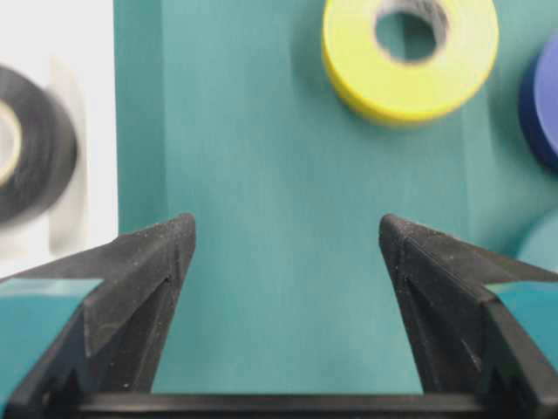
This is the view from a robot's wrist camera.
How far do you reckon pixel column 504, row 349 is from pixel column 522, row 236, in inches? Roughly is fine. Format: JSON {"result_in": 7}
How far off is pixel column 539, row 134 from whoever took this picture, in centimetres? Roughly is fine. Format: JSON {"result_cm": 24}
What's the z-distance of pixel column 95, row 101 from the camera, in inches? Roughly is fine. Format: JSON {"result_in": 8}
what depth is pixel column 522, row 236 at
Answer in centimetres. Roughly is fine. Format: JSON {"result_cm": 24}
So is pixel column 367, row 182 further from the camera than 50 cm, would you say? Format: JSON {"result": false}
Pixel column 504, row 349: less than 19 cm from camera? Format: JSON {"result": true}
